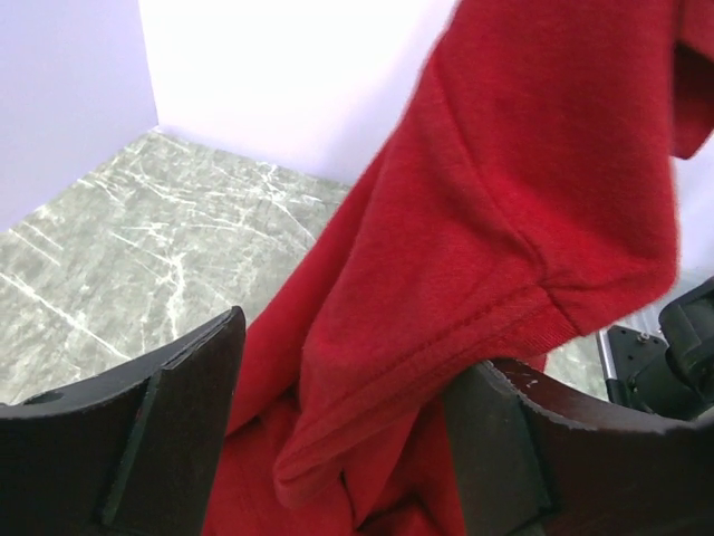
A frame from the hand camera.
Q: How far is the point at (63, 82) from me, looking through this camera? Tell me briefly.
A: From where the picture was taken, the point at (63, 82) is about 523 mm away.
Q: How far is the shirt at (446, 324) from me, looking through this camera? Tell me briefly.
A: From where the picture was taken, the shirt at (446, 324) is about 109 mm away.
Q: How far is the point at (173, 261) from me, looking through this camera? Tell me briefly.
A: From where the picture was taken, the point at (173, 261) is about 505 mm away.
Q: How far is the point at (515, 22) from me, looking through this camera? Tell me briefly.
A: From where the picture was taken, the point at (515, 22) is about 95 mm away.
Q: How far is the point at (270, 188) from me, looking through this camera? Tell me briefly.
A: From where the picture was taken, the point at (270, 188) is about 641 mm away.
